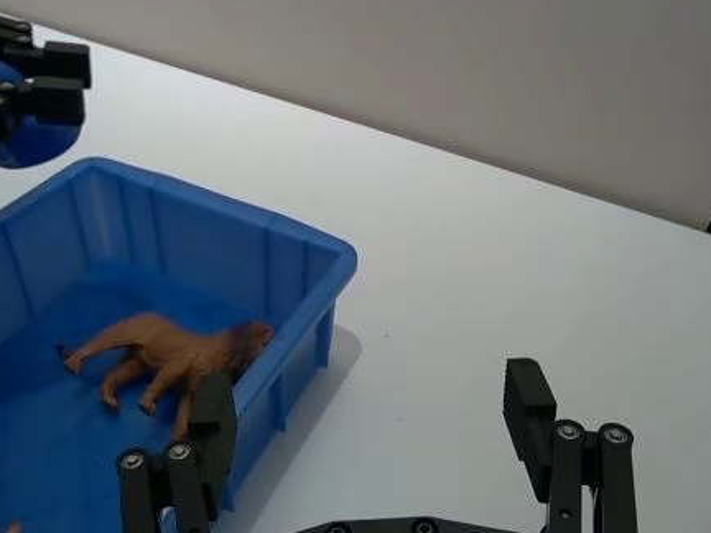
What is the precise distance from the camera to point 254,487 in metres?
0.305

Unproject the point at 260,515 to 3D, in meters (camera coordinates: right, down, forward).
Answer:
(-0.042, 0.110, 0.296)

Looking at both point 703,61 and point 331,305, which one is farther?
point 703,61

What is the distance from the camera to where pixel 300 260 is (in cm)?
34.0

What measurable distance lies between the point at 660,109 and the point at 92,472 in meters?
0.427

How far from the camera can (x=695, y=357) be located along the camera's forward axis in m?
0.388

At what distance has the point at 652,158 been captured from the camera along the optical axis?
18.97 inches

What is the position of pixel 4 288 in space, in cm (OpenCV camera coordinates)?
(-18.4, 1.1, 33.8)

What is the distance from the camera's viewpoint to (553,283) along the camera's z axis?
0.431 m

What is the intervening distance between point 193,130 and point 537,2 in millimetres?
293

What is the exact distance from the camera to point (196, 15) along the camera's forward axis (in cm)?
59.3

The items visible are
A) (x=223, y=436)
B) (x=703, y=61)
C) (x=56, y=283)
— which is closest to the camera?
(x=223, y=436)

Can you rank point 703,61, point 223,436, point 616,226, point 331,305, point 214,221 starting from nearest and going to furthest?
point 223,436 → point 331,305 → point 214,221 → point 703,61 → point 616,226

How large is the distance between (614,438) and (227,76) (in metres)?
0.553

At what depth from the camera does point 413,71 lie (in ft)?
1.733

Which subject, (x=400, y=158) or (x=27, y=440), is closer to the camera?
(x=27, y=440)

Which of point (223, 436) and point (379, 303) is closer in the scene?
point (223, 436)

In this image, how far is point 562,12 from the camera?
44.9 centimetres

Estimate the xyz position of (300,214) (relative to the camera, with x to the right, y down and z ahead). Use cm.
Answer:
(-4.0, -3.8, 46.6)

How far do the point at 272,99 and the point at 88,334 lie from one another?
31.2 centimetres

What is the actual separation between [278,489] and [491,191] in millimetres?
296

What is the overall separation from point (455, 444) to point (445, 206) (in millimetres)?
207

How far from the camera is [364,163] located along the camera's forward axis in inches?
20.69
